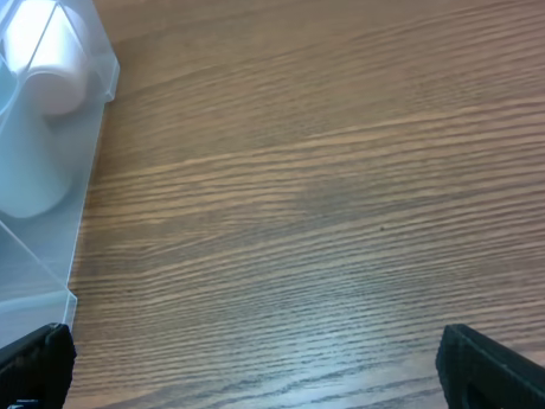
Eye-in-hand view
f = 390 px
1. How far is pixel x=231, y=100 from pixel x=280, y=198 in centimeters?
12.0 cm
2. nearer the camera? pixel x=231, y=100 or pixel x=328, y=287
Pixel x=328, y=287
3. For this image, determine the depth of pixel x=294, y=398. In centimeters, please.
18.7 cm
